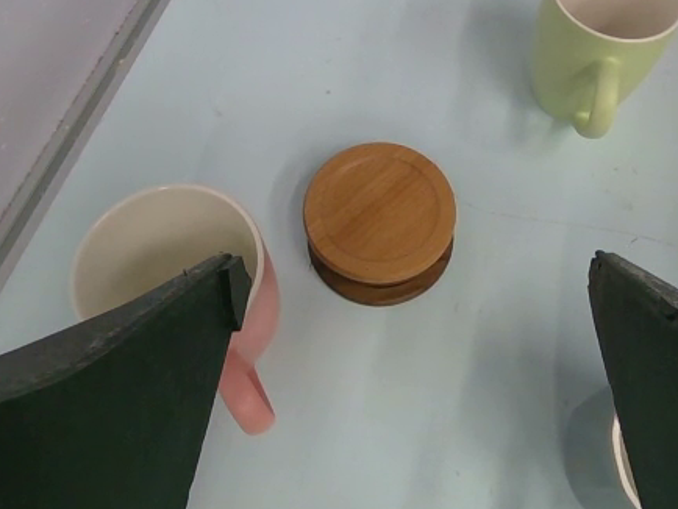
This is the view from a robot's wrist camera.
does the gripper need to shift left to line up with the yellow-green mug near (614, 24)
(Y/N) N
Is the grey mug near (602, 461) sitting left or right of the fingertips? Right
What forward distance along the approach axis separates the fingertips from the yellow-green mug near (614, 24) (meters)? 0.265 meters
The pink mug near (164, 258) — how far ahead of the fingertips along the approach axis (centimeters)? 9.4 centimeters
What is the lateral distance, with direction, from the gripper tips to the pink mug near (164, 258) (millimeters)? 128 millimeters left
